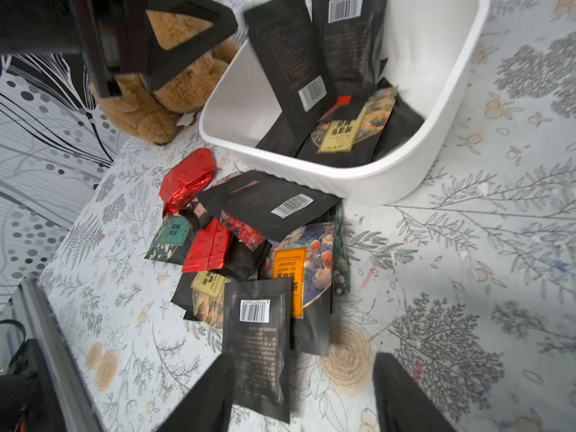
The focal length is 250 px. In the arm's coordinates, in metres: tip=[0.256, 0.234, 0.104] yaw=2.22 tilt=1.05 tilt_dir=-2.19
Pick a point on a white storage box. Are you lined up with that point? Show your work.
White storage box: pixel (433, 30)
Spot straight below the gripper: (368, 371)
Error right in the image ≈ 0.092 m
Error up in the image ≈ 0.226 m
Image right, in the arm's axes = (cos(yaw), sin(yaw)) = (cos(2.22), sin(2.22)) = (-0.605, 0.797)
Image up, in the arm's axes = (-sin(yaw), cos(yaw)) = (-0.797, -0.605)
Move = error right * image right + error up * image up = 0.092 * (-0.605, 0.797) + 0.226 * (-0.797, -0.605) = (-0.236, -0.063) m
Goal = tip + move = (0.256, 0.234) + (-0.236, -0.063) = (0.020, 0.171) m
Distance to move = sqrt((-0.236)^2 + (-0.063)^2) = 0.244 m
Lined up (within 0.02 m)? 0.244 >= 0.02, so no
